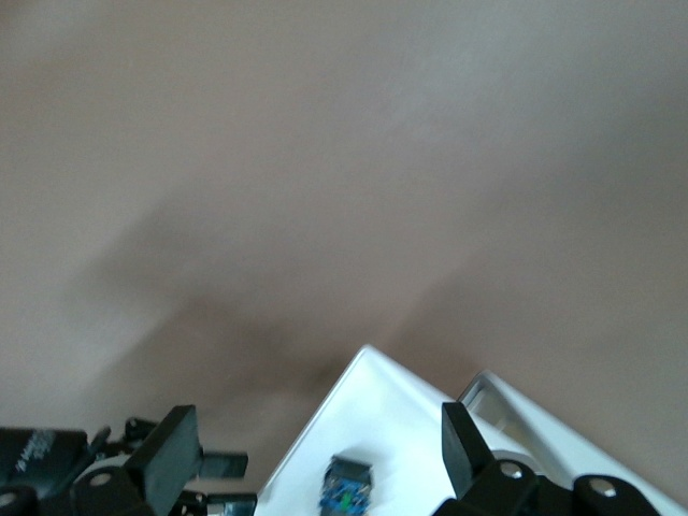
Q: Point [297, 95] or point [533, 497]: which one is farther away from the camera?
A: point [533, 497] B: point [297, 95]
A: B
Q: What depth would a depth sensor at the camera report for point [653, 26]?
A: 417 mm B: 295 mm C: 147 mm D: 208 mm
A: A
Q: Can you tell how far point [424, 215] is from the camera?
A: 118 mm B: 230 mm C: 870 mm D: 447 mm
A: D
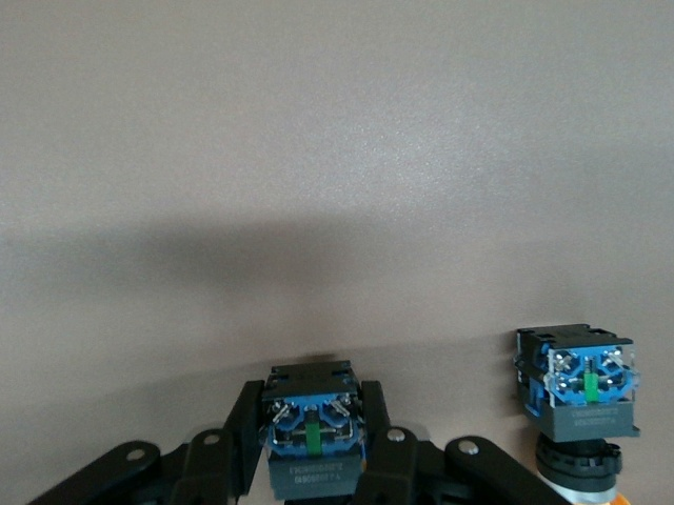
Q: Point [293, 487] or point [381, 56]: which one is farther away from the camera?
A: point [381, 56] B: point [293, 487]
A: A
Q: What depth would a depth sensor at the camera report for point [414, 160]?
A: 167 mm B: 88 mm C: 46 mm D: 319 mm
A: A
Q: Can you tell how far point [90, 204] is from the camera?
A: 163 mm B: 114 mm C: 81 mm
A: A
